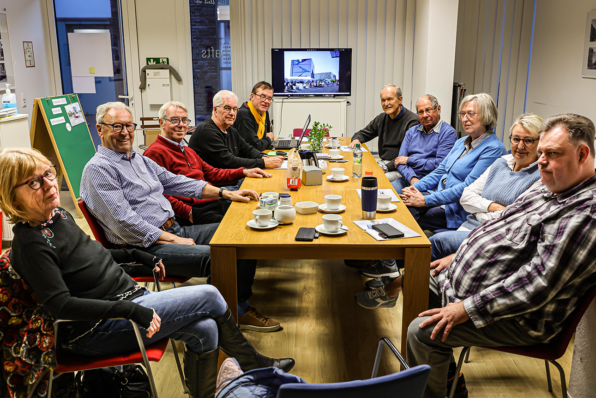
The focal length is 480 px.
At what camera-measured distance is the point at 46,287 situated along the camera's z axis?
1.47m

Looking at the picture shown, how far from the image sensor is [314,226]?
2119mm

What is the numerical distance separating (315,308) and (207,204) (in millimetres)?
936

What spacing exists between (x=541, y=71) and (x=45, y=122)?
17.7 feet

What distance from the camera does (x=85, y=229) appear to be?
14.1 ft

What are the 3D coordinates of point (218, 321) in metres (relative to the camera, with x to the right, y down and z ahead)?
(-0.31, 0.47, 1.86)

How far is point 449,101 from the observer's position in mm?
5685

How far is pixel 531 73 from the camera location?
5962 millimetres

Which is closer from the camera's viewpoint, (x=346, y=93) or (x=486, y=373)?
(x=486, y=373)

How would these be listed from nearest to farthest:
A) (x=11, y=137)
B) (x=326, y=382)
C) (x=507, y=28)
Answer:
(x=326, y=382), (x=11, y=137), (x=507, y=28)

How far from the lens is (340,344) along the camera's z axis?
2.45 meters

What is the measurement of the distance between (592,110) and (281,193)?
345 centimetres

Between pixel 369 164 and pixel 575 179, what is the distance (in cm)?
192

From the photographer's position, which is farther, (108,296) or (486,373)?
(486,373)

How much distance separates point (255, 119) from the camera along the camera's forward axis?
15.2ft

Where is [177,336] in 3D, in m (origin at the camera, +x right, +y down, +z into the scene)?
(-0.44, 0.50, 1.75)

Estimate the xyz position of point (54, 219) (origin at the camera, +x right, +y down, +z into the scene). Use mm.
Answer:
(-820, 68, 1613)

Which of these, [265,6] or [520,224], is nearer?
[520,224]

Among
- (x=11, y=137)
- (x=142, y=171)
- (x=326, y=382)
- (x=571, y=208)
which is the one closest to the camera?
(x=571, y=208)

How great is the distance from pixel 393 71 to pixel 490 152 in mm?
4100

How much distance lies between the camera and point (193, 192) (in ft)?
9.65

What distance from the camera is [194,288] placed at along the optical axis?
6.00ft

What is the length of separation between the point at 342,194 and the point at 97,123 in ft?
4.40
